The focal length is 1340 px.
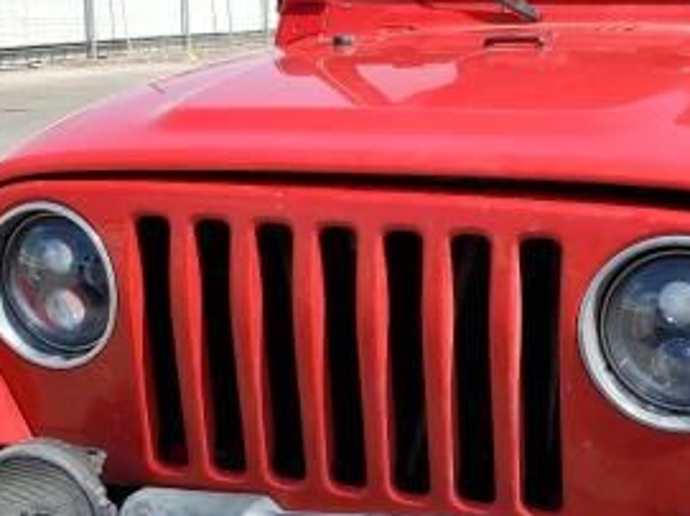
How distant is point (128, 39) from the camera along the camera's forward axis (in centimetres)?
2388

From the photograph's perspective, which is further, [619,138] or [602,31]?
[602,31]

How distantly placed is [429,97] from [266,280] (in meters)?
0.43

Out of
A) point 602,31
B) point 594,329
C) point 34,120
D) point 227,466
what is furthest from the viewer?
point 34,120

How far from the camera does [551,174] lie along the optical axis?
1871 mm

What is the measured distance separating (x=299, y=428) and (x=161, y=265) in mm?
335

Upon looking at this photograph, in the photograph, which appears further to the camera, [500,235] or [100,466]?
[100,466]

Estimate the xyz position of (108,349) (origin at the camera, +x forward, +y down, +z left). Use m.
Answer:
(2.19, 0.15, 0.37)

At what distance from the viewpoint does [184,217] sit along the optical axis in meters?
2.10

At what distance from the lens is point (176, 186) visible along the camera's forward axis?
2115mm

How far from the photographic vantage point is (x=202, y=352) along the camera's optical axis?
2.12 meters

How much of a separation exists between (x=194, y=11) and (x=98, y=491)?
79.2ft

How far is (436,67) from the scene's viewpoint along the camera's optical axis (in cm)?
257

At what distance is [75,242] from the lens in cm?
222

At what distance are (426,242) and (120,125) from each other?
25.9 inches

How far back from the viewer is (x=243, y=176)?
209 centimetres

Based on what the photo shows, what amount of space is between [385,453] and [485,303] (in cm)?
27

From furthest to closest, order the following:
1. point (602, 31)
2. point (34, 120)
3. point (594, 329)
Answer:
point (34, 120), point (602, 31), point (594, 329)

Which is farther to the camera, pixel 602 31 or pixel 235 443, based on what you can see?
pixel 602 31

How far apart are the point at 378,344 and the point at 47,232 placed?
61 centimetres

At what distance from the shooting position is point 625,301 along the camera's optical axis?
6.03ft

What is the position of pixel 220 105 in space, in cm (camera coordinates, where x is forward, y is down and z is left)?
(235, -26, 21)

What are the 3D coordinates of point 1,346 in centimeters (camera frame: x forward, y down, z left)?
(229, 15, 56)
